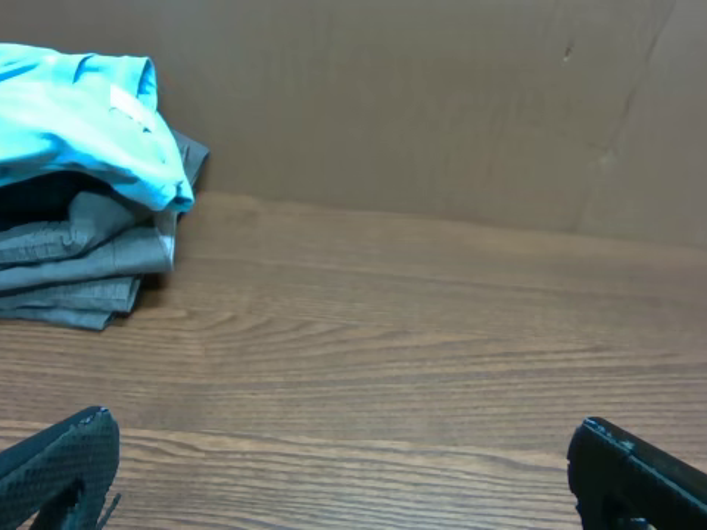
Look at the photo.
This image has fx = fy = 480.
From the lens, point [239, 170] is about 58.6 centimeters away.
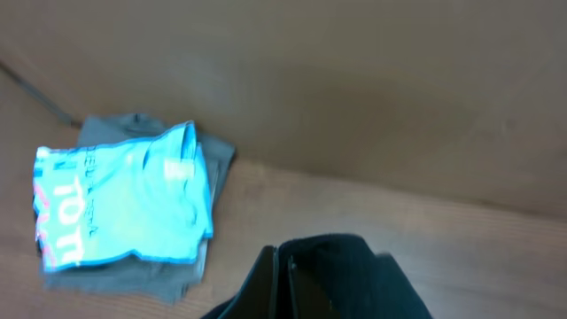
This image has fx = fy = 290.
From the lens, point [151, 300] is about 46.4 centimeters away.
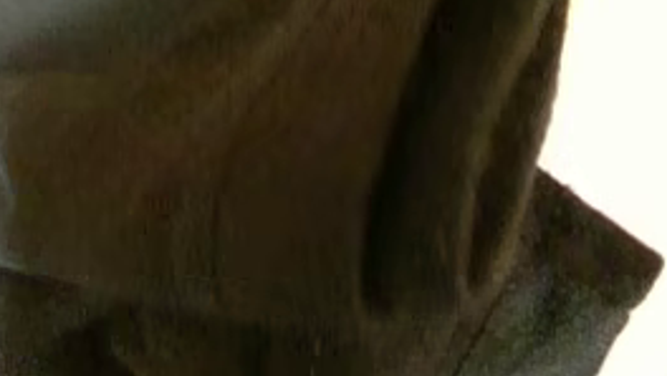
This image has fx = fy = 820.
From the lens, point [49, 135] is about 17.1 centimeters away.
